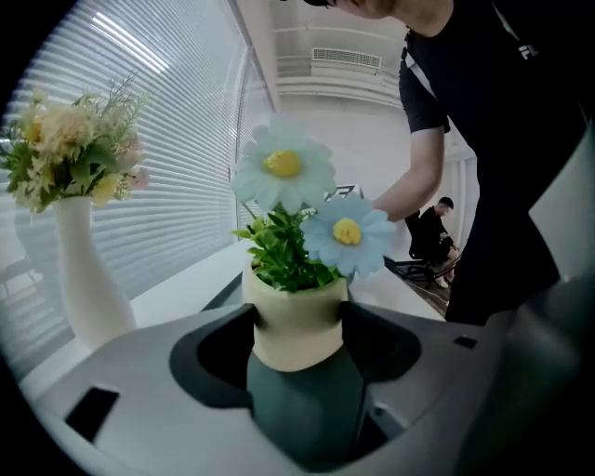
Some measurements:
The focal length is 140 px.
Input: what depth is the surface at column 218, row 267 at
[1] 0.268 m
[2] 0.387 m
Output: 2
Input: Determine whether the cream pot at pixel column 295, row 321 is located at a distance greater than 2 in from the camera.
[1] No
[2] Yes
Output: 2
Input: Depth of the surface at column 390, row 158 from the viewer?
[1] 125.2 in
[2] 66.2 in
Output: 2
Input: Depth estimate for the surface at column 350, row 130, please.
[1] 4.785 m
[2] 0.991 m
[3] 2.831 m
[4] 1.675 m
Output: 4
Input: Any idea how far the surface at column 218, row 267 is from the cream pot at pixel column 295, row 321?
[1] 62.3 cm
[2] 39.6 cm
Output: 2
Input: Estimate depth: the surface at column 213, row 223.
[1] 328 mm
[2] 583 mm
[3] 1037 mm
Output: 2
